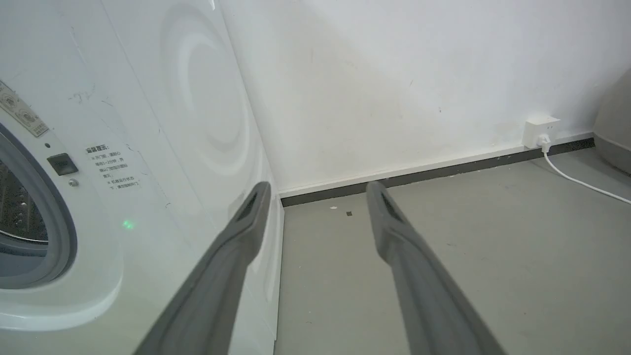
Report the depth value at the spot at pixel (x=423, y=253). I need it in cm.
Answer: about 7.4 cm
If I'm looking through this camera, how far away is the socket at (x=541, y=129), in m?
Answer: about 0.759 m
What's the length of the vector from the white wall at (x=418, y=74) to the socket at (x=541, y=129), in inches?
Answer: about 18.4 in
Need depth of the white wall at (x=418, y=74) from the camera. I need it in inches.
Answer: about 27.2 in
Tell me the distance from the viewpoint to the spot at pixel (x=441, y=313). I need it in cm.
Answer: about 5.9 cm
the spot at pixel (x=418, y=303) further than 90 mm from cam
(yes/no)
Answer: no
